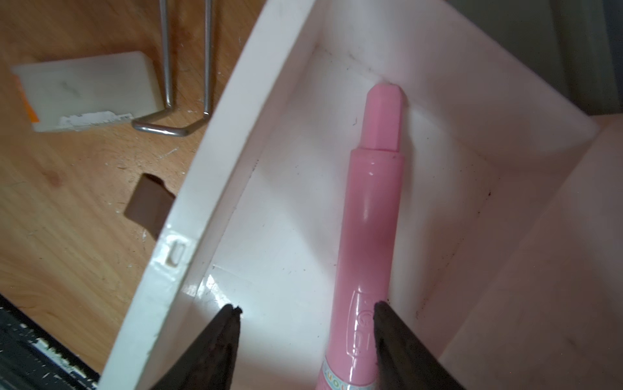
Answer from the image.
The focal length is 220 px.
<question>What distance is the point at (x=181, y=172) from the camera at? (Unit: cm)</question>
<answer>The point at (x=181, y=172) sits about 21.5 cm away.</answer>
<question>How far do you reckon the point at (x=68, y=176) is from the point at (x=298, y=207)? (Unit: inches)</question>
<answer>Straight line: 8.7 in.</answer>
